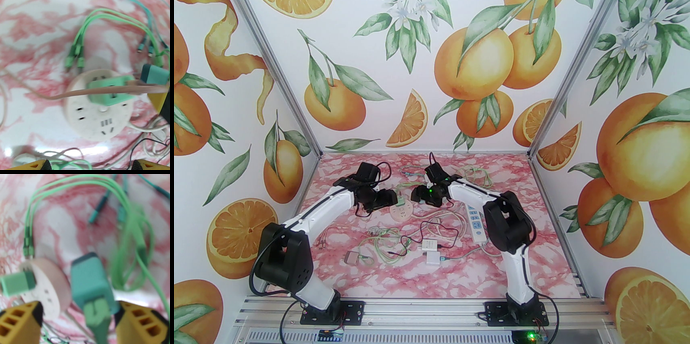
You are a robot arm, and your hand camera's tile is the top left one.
Query: Tell me how much farther the gripper must advance to line up with the round pale socket seen at column 94, row 118. Report lengths in centimetres. Roughly is fine.
Result: 9 centimetres
Query: The round pale socket seen at column 94, row 118 right of the gripper? Return a boolean.
Result: true
